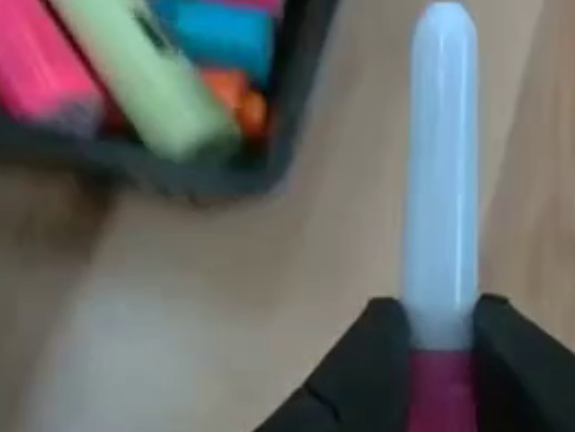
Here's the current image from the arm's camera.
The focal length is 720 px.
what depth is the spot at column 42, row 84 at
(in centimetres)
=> Maybe 14.7 cm.
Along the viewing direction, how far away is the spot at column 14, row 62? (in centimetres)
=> 14.9 cm.
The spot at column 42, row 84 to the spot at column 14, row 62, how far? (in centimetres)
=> About 0.8 cm.
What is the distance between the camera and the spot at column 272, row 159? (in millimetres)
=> Around 125 mm.
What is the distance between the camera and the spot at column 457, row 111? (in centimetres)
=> Roughly 10.0 cm.
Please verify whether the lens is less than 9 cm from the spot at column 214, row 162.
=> nope
